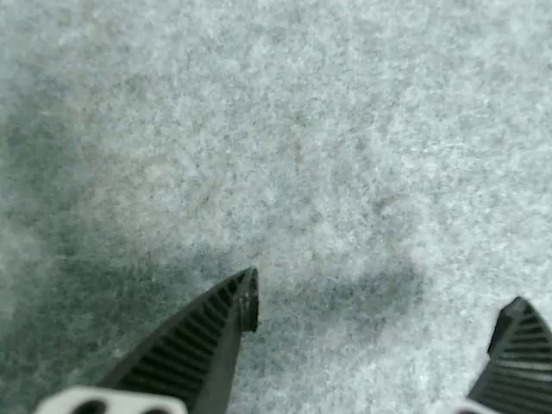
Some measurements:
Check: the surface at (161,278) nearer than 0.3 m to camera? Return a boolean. true
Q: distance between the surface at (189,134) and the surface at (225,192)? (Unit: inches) 1.0 in
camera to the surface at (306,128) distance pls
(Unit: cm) 14.9 cm
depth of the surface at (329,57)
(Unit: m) 0.154 m
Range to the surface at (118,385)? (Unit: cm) 7.6 cm
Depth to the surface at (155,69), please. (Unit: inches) 6.0 in
